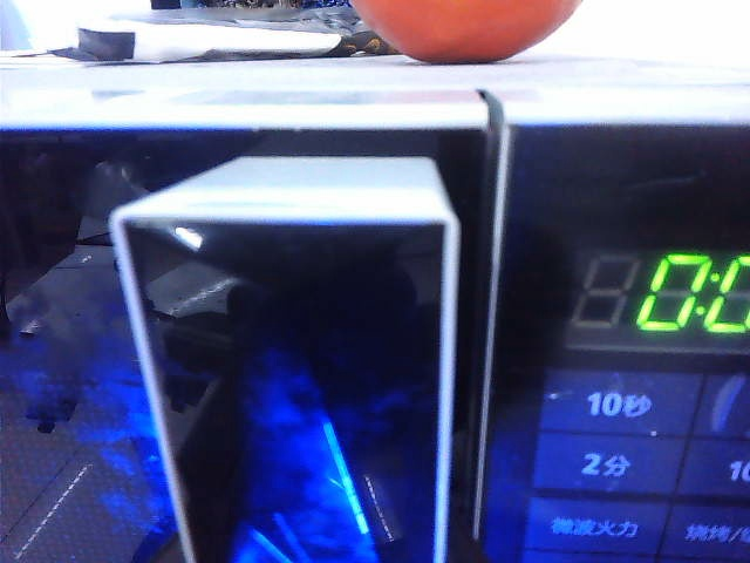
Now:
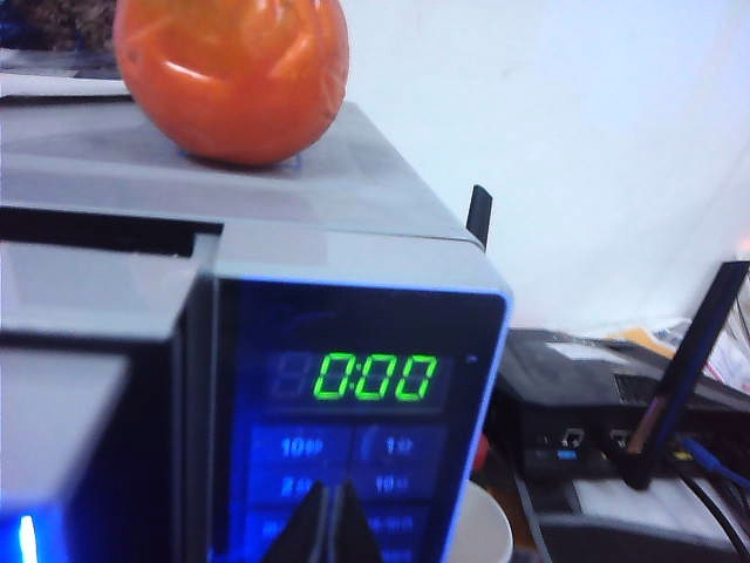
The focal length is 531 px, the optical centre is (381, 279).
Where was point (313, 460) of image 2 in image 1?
[635, 425]
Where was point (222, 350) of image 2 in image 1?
[507, 247]
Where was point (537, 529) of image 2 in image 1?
out of view
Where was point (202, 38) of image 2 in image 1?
out of view
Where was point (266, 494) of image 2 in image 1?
[561, 472]
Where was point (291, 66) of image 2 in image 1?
out of view
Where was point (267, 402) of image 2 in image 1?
[569, 333]
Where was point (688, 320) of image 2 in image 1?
out of view
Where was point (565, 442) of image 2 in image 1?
out of view
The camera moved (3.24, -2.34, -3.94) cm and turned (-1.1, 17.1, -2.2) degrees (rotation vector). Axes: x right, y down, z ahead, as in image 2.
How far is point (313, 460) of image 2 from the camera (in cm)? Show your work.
In image 1: (635, 425)
Lens distortion: small
Corrected for the turn = (635, 425) rotated by (1.1, -17.1, 2.2) degrees = (454, 408)
Shift in x = 454 − 313 = 141 px
Pixels from centre = 454 − 381 = 73 px
Depth = (focal length × move right − pixels from centre × move ahead) / shift = (531 × 3.24 − 73 × (-3.94)) / 141 = (1720.44 − (-287.62)) / 141 = 2008.06 / 141 = 14.2 cm
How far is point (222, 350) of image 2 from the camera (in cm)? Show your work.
In image 1: (507, 247)
Lens distortion: small
Corrected for the turn = (507, 247) rotated by (1.1, -17.1, 2.2) degrees = (348, 239)
Shift in x = 348 − 222 = 126 px
Pixels from centre = 348 − 381 = -33 px
Depth = (focal length × move right − pixels from centre × move ahead) / shift = (531 × 3.24 − (-33) × (-3.94)) / 126 = (1720.44 − 130.02) / 126 = 1590.42 / 126 = 12.6 cm
